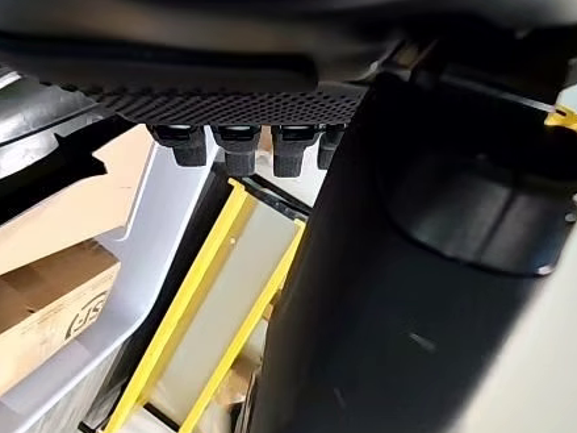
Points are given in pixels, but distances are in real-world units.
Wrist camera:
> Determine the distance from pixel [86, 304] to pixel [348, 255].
~0.524m.
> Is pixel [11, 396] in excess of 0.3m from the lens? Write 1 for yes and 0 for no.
1
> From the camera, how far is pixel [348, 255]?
~0.057m.
